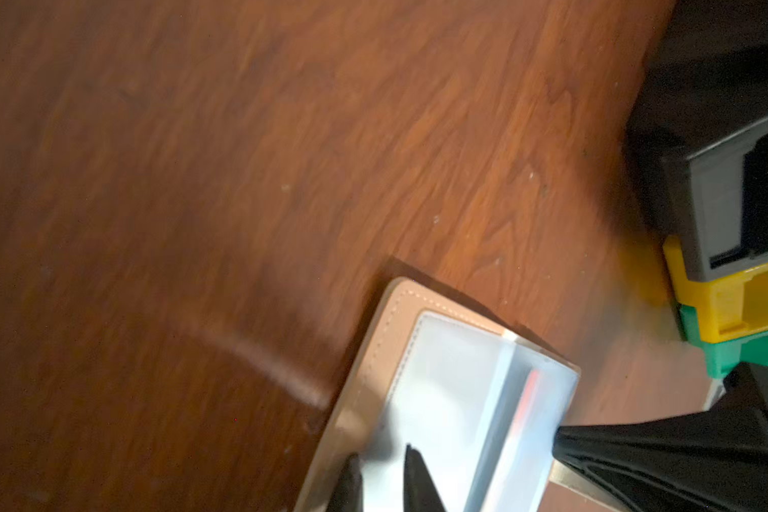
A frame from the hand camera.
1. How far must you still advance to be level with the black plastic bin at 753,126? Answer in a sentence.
Depth-wise, along the approach, the black plastic bin at 753,126 lies in front of the fingers by 0.077 metres.
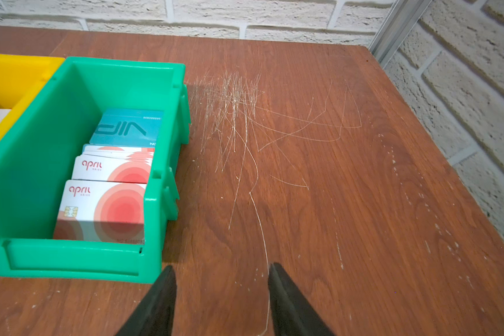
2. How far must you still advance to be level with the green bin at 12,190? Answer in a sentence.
Depth-wise, along the approach, the green bin at 12,190 lies in front of the fingers by 0.050 metres.
